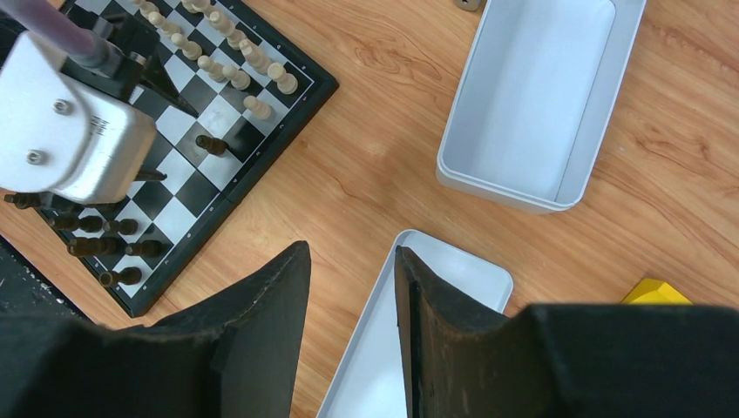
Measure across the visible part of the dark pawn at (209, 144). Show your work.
True size ~ 2.7 cm
Opposite edges: (195, 141), (226, 149)
Size in pixels = sqrt((226 - 195)**2 + (149 - 141)**2) = 32 px
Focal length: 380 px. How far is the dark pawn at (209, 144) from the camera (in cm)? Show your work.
Distance = focal length * true size / size in pixels = 380 * 2.7 / 32 = 32.1 cm
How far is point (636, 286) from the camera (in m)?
0.287
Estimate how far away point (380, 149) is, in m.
0.328
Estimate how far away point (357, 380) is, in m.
0.315
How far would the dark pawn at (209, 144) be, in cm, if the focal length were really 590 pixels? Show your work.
Distance = focal length * true size / size in pixels = 590 * 2.7 / 32 = 49.8 cm
